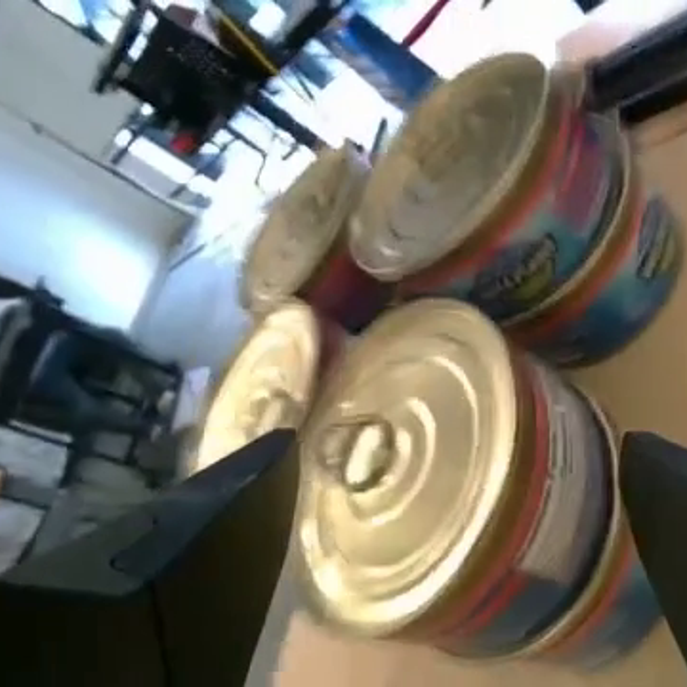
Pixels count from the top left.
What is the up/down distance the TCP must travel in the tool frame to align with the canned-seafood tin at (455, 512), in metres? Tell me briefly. Move 0.026 metres down.
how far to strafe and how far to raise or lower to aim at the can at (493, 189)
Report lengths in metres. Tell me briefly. It needs 0.013 metres to the right and 0.039 metres up.
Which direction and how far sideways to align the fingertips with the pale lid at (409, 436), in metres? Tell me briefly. 0.010 metres to the left, roughly.
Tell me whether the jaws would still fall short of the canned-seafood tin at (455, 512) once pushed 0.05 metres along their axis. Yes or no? no
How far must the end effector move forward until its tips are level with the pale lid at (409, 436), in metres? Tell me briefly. Roughly 0.045 metres.
